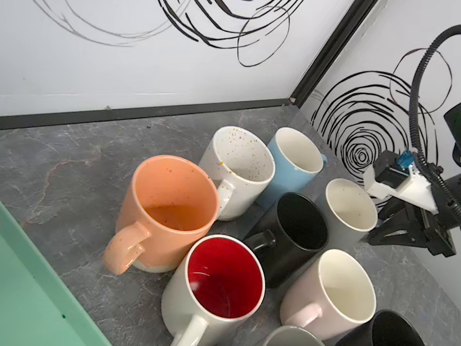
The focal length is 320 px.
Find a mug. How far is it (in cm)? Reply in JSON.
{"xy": [213, 292], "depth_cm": 37.3}
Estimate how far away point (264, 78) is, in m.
0.69
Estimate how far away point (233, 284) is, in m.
0.36
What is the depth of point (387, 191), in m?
0.38
